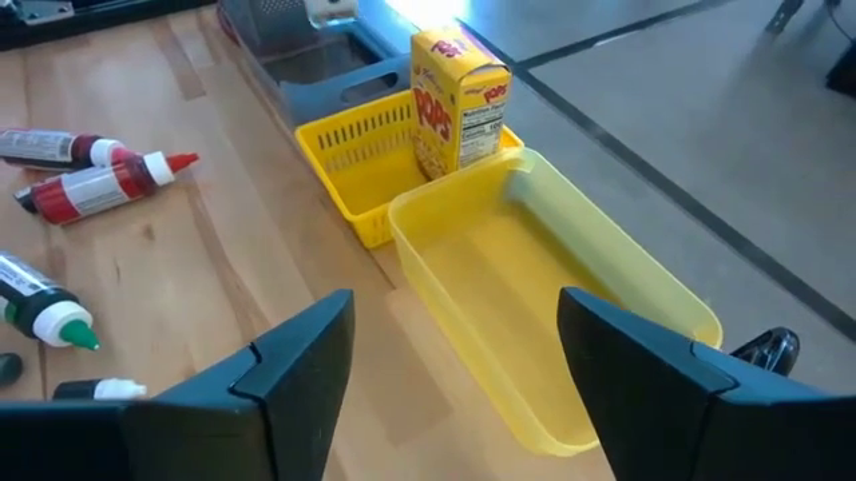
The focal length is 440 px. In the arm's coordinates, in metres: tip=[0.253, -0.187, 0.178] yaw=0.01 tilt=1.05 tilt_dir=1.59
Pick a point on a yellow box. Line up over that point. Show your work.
Yellow box: pixel (459, 99)
Spot straight below the gripper: (447, 470)
Gap right in the picture ≈ 0.011 m
Gap up in the picture ≈ 0.194 m
Picture right, in the arm's axes = (cos(yaw), sin(yaw)) = (cos(0.01), sin(0.01)) = (1.000, 0.010)
Picture up, in the arm's axes = (-sin(yaw), cos(yaw)) = (-0.010, 1.000)
Move = gap right × picture right + gap up × picture up = 0.011 × (1.000, 0.010) + 0.194 × (-0.010, 1.000) = (0.009, 0.194) m
Goal = tip + move = (0.253, -0.187) + (0.009, 0.194) = (0.262, 0.007) m
Length of the move = √(0.009² + 0.194²) = 0.194 m
Lined up to begin with (within 0.02 m)? 0.194 ≥ 0.02, so no
